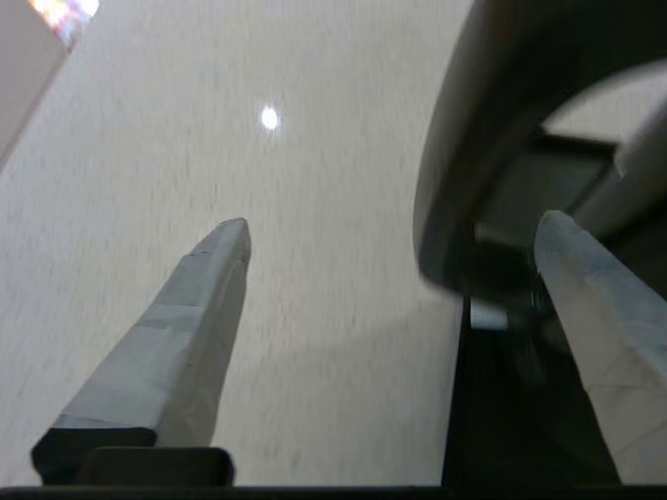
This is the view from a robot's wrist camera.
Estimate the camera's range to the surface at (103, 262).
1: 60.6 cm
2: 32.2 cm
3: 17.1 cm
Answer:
2: 32.2 cm
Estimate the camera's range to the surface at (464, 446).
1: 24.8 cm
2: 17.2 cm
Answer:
1: 24.8 cm
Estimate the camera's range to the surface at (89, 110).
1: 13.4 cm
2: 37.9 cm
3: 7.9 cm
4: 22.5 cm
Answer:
2: 37.9 cm
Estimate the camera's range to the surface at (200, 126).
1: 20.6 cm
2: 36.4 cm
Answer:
2: 36.4 cm
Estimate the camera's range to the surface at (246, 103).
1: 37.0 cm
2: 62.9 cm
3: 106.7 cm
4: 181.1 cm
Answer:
1: 37.0 cm
